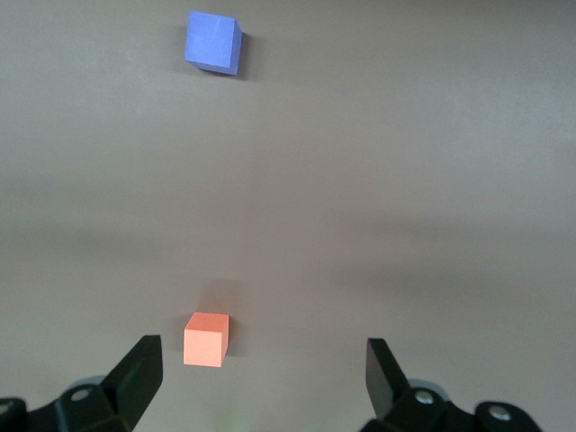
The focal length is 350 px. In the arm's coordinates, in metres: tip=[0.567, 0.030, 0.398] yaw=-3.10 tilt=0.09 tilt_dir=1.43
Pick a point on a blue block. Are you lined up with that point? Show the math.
Blue block: pixel (214, 35)
Going straight down, the gripper lands at: (285, 202)
Error right in the image ≈ -0.085 m
Error up in the image ≈ 0.231 m
Image right, in the arm's axes = (cos(yaw), sin(yaw)) = (cos(-3.10), sin(-3.10)) = (-0.999, -0.042)
Image up, in the arm's axes = (-sin(yaw), cos(yaw)) = (0.042, -0.999)
Move = error right × image right + error up × image up = -0.085 × (-0.999, -0.042) + 0.231 × (0.042, -0.999) = (0.095, -0.227) m
Target = tip + move = (0.567, 0.030) + (0.095, -0.227) = (0.662, -0.197) m
Length of the move = √(0.095² + (-0.227)²) = 0.246 m
Lined up (within 0.02 m)? 0.246 ≥ 0.02, so no
